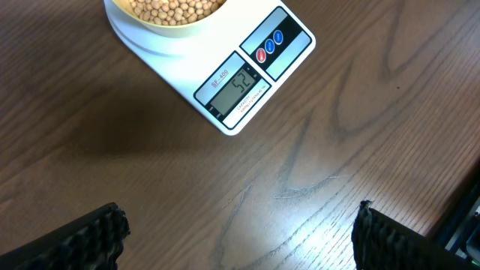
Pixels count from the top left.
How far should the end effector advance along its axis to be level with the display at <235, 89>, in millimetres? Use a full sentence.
Counting only the direction the gripper points, the display at <235, 89> is ahead of the jaw tips by 186 millimetres.
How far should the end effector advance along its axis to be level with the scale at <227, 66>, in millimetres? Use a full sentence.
Counting only the direction the gripper points, the scale at <227, 66> is ahead of the jaw tips by 195 millimetres.
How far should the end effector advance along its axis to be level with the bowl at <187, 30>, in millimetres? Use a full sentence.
Counting only the direction the gripper points, the bowl at <187, 30> is ahead of the jaw tips by 169 millimetres.
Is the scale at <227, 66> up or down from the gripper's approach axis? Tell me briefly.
It's up in the gripper's frame.
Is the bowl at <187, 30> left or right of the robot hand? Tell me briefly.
The bowl at <187, 30> lies to the gripper's left.
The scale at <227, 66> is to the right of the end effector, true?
no
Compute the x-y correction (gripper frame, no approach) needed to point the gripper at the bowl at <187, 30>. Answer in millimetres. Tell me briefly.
It's 49 millimetres left and 61 millimetres up.
